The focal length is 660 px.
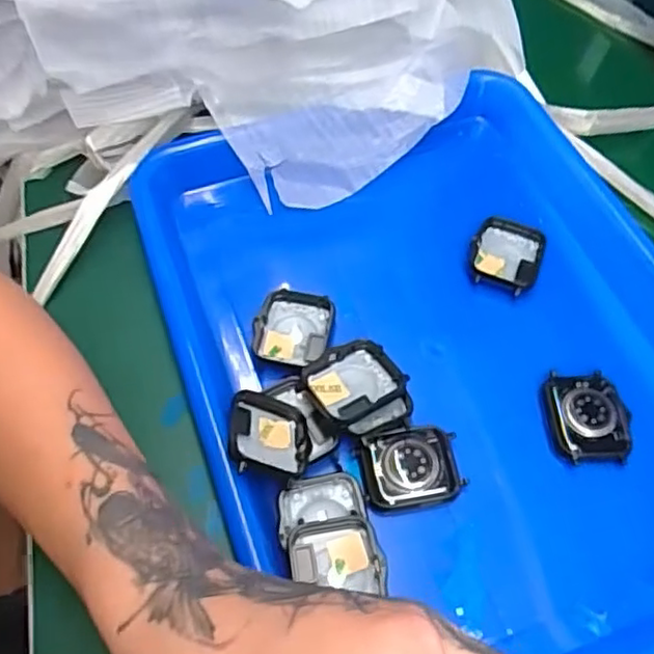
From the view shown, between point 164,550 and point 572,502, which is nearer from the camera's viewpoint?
point 164,550

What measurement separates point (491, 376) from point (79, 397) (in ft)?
0.642

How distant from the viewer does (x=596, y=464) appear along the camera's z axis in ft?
1.028

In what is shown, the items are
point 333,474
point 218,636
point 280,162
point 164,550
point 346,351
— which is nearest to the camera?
point 218,636

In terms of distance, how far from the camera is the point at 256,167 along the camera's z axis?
0.386m

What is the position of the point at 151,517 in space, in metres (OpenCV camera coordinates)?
(-0.058, 0.063, 0.218)

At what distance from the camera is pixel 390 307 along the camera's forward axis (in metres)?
0.478

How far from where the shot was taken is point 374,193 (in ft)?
1.466

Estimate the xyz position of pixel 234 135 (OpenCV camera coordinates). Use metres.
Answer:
(-0.054, -0.112, 0.388)

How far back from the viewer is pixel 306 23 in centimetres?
35.9

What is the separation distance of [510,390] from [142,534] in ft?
0.643

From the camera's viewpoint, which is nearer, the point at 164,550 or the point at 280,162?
the point at 164,550

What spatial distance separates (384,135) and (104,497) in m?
0.261

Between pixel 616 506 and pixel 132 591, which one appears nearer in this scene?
pixel 132 591

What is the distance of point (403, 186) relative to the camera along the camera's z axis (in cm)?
44.3

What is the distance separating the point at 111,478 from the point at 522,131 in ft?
1.042

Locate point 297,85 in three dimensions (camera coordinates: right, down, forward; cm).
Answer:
(-1.8, -14.4, 39.6)

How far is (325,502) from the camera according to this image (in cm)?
29.7

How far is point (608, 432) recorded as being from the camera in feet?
1.016

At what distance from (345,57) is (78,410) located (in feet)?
0.843

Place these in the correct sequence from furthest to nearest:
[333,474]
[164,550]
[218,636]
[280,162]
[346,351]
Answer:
[280,162]
[346,351]
[333,474]
[164,550]
[218,636]

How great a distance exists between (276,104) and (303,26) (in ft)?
0.176

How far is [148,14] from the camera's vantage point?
13.42 inches
